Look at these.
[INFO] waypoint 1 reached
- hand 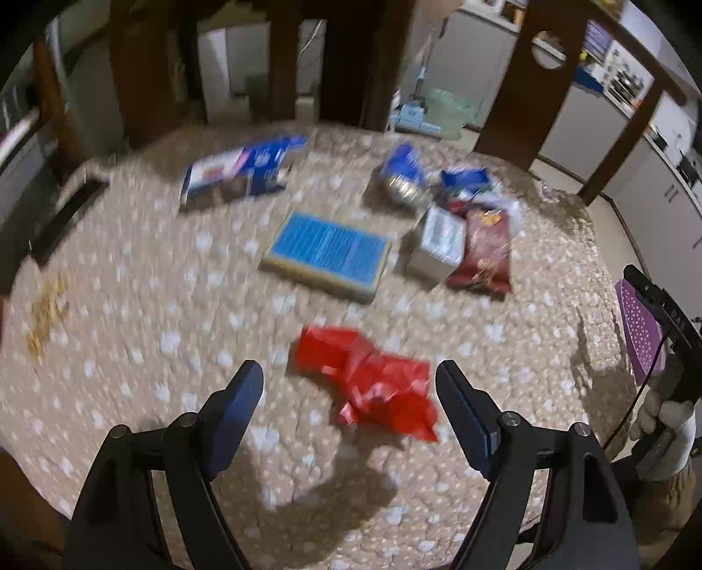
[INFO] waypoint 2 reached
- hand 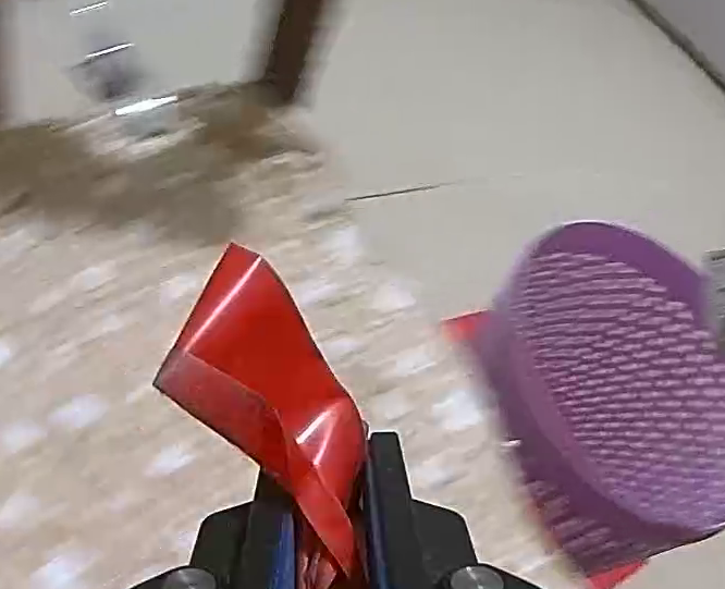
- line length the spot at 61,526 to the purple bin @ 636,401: 427 mm
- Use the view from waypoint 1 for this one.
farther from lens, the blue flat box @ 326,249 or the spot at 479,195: The spot at 479,195
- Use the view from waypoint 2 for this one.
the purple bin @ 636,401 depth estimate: 490 mm
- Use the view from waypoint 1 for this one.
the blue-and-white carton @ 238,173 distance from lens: 220 mm
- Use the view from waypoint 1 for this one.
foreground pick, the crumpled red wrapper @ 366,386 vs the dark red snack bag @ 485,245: The crumpled red wrapper
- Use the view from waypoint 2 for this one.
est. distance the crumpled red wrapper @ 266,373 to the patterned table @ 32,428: 163 mm
